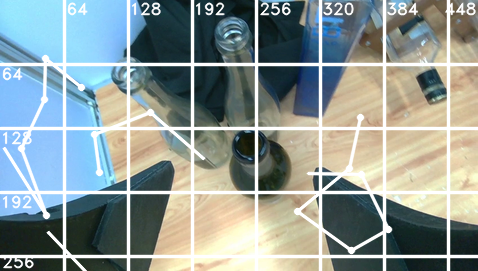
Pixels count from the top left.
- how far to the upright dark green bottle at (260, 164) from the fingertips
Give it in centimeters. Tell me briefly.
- Roughly 5.1 cm.
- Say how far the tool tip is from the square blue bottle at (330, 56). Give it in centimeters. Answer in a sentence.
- The gap is 21.3 cm.
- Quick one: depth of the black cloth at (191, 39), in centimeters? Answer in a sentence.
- That's 41.1 cm.
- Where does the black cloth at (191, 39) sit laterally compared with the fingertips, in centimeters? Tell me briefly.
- Maybe 9.2 cm left.
